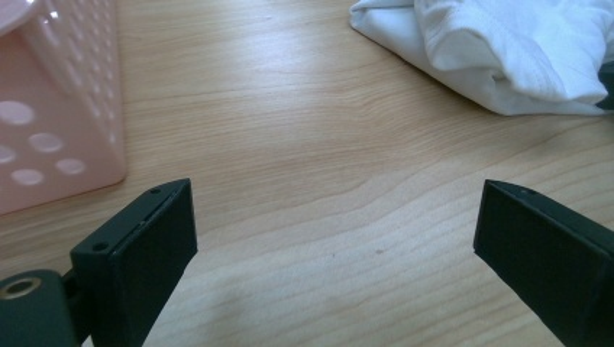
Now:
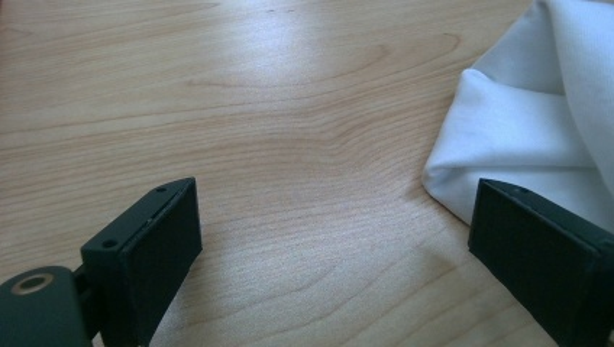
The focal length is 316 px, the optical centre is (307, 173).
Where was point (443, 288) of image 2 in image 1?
[439, 193]
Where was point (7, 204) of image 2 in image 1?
[149, 142]
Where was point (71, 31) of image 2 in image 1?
[168, 36]
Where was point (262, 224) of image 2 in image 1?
[317, 156]
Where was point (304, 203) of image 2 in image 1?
[344, 144]
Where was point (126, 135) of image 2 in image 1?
[218, 102]
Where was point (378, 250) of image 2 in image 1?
[395, 171]
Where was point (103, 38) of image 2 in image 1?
[191, 41]
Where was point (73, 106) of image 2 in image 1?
[178, 84]
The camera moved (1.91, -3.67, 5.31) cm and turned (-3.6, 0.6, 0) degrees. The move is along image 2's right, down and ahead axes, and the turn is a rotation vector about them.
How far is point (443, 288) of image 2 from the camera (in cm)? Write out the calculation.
In image 1: (439, 193)
Lens distortion: small
With the camera's turn undone = (439, 193) rotated by (3.6, -0.6, 0) degrees = (435, 173)
Disparity in y = 173 - 288 = -115 px
Pixels from centre = 173 - 173 = 0 px
Depth = (focal length * move down - pixels from centre * move ahead) / disparity = (316 * (-3.67) - 0 * 5.31) / (-115) = (-1159.72 - 0) / (-115) = -1159.72 / (-115) = 10.1 cm
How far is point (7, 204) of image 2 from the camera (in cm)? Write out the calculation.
In image 1: (149, 142)
Lens distortion: small
With the camera's turn undone = (149, 142) rotated by (3.6, -0.6, 0) degrees = (144, 122)
Disparity in x = 144 - 7 = 137 px
Pixels from centre = 144 - 307 = -163 px
Depth = (focal length * move right - pixels from centre * move ahead) / disparity = (316 * 1.91 - (-163) * 5.31) / 137 = (603.56 - (-865.53)) / 137 = 1469.09 / 137 = 10.7 cm
